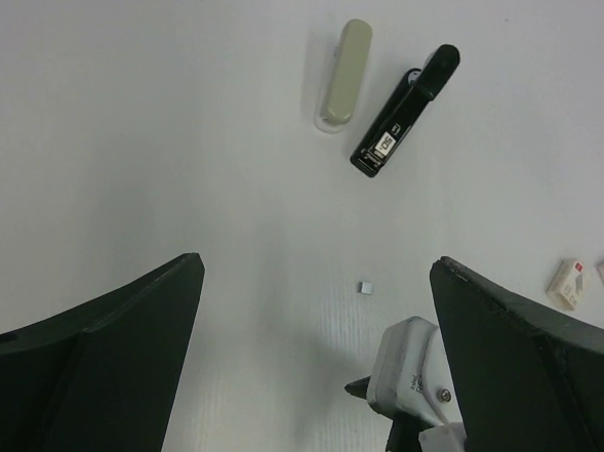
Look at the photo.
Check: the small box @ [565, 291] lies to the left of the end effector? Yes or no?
no
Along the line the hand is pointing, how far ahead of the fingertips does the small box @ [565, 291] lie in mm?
about 142 millimetres
